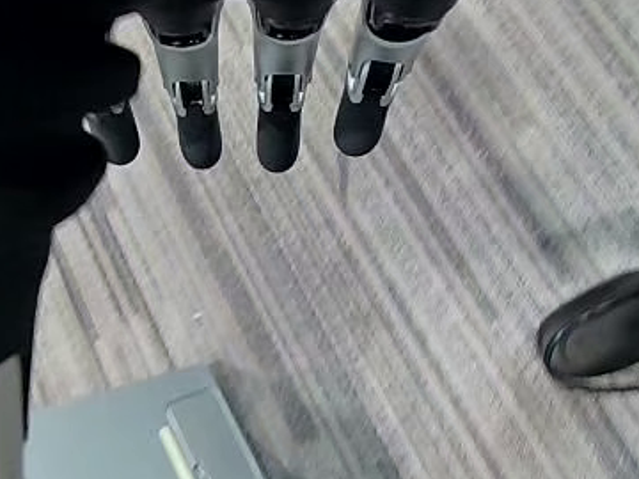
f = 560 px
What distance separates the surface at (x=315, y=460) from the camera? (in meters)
Around 0.529 m.
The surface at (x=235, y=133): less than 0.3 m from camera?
No.
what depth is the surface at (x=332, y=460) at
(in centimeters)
Around 52.5 cm.
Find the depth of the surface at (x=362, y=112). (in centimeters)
Around 17.7 cm.
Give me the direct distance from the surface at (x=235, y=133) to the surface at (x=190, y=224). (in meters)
Around 0.106 m.
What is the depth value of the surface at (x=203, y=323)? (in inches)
Around 22.6 in.
